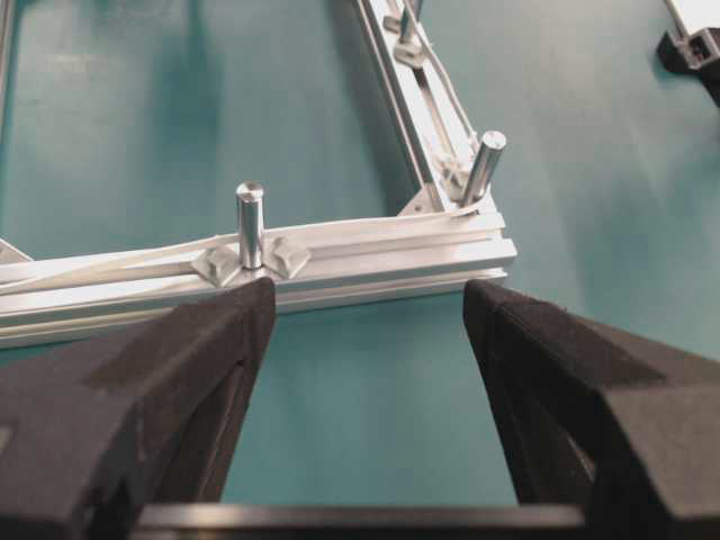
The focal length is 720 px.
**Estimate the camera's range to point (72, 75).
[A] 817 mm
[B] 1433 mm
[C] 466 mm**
[C]

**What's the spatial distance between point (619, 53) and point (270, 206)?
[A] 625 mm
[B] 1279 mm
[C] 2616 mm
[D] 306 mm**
[D]

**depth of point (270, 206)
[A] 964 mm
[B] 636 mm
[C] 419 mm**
[C]

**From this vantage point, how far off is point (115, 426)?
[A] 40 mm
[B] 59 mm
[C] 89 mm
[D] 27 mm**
[C]

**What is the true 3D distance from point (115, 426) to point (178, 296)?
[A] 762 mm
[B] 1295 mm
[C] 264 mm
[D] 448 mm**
[C]

